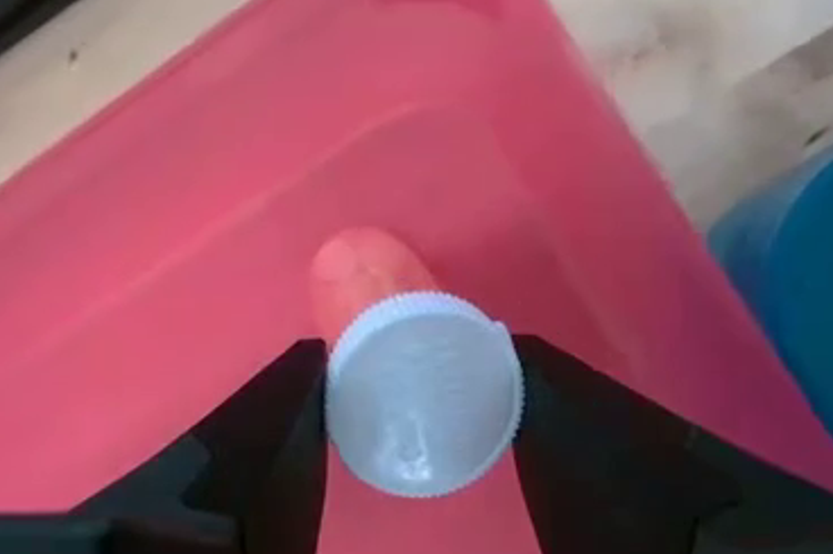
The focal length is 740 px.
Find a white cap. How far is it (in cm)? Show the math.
Pixel: (422, 392)
Endpoints: (424, 292), (424, 496)
Span in the image = 496 - 292 = 204 px
True span ≈ 2.6 cm
Depth = focal length · true span / span in the image = 740 · 2.6 / 204 = 9.4 cm
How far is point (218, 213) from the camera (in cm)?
16.4
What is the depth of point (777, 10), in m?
0.145
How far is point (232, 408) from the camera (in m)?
0.081
